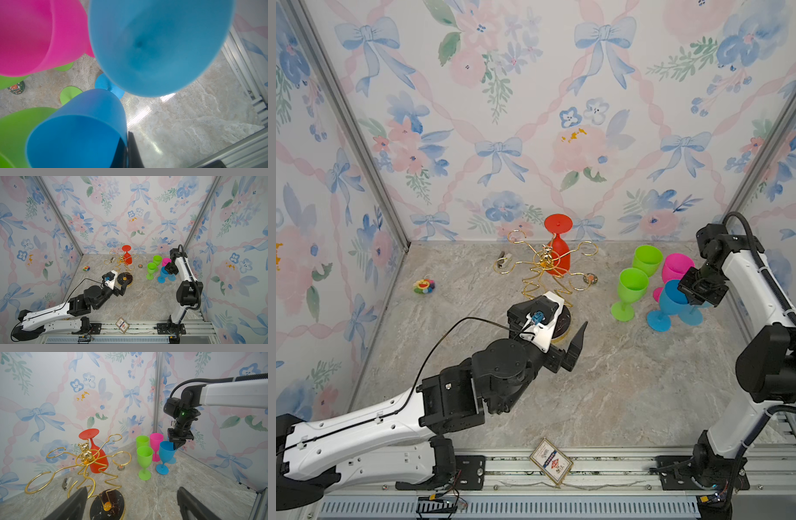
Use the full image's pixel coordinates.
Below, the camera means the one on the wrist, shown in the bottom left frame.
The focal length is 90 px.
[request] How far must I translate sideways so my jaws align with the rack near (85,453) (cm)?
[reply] left: 12.7
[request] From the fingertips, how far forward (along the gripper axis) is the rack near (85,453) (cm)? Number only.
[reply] 15.8
